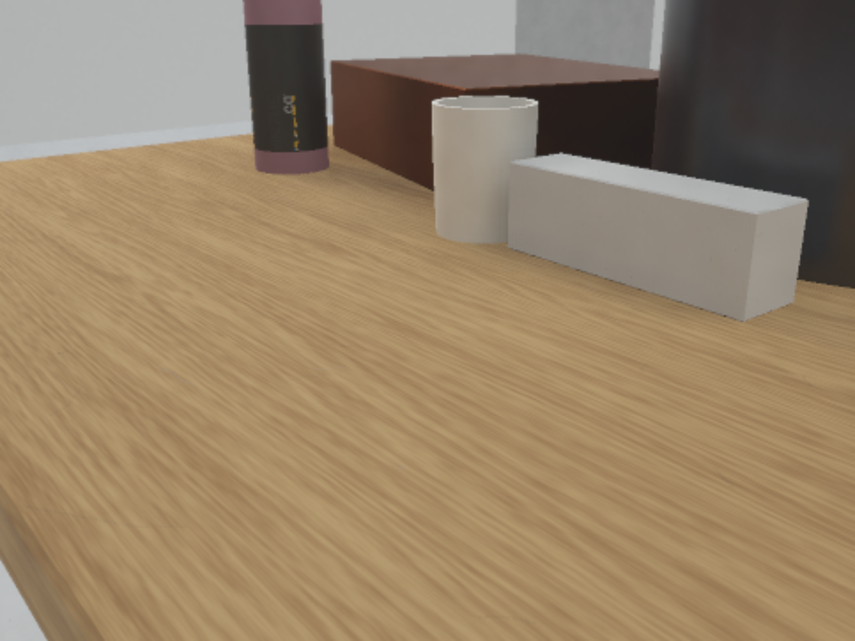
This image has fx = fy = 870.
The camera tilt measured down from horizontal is 21°.
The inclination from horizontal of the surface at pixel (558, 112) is 90°.
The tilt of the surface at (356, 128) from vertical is 0°.
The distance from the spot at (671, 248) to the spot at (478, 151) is 11 cm.
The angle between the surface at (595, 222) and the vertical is 0°.
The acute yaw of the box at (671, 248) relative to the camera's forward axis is 38°.
